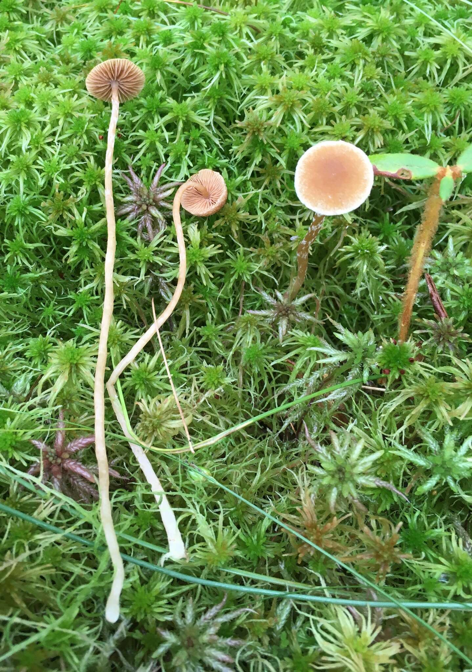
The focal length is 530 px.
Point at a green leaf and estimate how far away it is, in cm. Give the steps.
Position in the image: (403, 166)
Edges: (370, 162), (437, 169)
Size in pixels = sqrt((437 - 370)^2 + (169 - 162)^2) = 67 px
True size ≈ 1.4 cm
Distance = focal length * true size / size in pixels = 530 * 1.4 / 67 = 11.1 cm
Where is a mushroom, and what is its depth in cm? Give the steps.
Position in the image: (114, 91)
Edges: (109, 619), (114, 58)
Size in pixels = sqrt((114 - 109)^2 + (619 - 58)^2) = 561 px
True size ≈ 13.3 cm
Distance = focal length * true size / size in pixels = 530 * 13.3 / 561 = 12.6 cm
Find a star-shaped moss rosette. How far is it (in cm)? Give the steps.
Position in the image: (67, 465)
Edges: (34, 439), (95, 499)
Size in pixels = sqrt((95 - 34)^2 + (499 - 439)^2) = 86 px
True size ≈ 1.9 cm
Distance = focal length * true size / size in pixels = 530 * 1.9 / 86 = 11.7 cm
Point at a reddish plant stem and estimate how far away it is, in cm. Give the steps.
Position in the image: (419, 255)
Edges: (399, 339), (438, 177)
Size in pixels = sqrt((438 - 399)^2 + (339 - 177)^2) = 167 px
True size ≈ 3.7 cm
Distance = focal length * true size / size in pixels = 530 * 3.7 / 167 = 11.7 cm
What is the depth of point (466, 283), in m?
0.14
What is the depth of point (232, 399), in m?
0.13
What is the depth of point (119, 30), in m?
0.15
